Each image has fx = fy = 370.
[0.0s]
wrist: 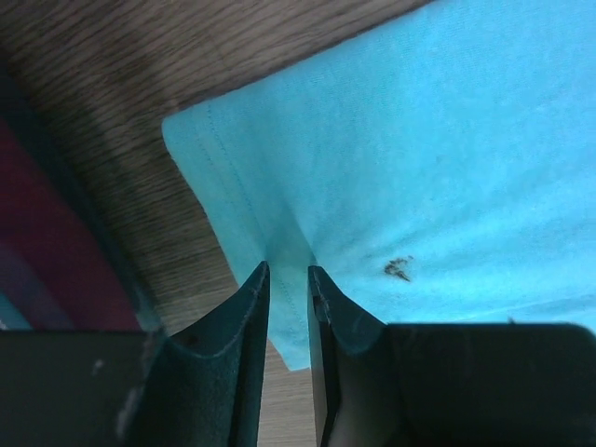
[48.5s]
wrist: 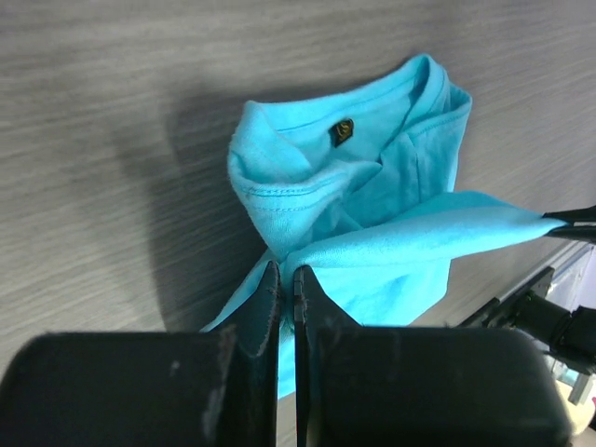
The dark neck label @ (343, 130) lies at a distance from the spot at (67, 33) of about 0.152 m.
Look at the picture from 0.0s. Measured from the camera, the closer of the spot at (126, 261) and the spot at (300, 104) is the spot at (300, 104).
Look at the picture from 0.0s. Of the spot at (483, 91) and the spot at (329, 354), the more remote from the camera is the spot at (483, 91).
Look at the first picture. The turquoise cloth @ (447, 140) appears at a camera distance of 0.122 m.
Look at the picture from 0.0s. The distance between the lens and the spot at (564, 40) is 0.102 m.
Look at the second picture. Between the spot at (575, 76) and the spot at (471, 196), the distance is 0.303 m.
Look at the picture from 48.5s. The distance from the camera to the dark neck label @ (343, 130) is 0.236 m.
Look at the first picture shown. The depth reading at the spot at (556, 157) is 0.119 m.
